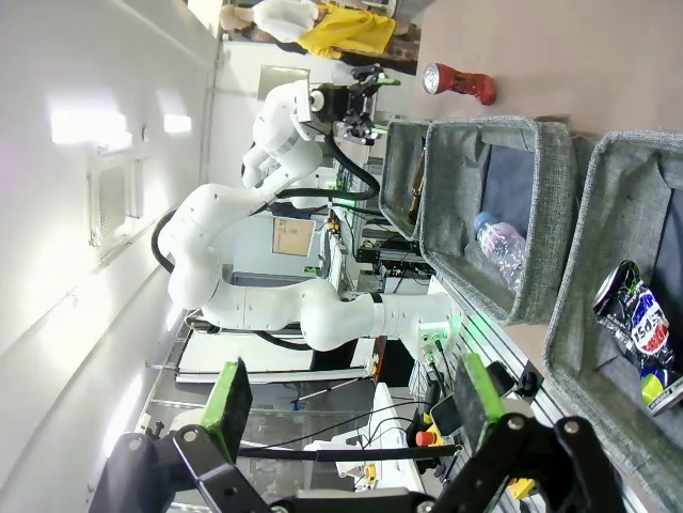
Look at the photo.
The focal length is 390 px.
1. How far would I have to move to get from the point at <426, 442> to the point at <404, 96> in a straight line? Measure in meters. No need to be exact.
2.0
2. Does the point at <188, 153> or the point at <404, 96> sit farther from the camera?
point at <188, 153>
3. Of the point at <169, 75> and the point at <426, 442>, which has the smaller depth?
point at <426, 442>
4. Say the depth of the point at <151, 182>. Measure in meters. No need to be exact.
3.5
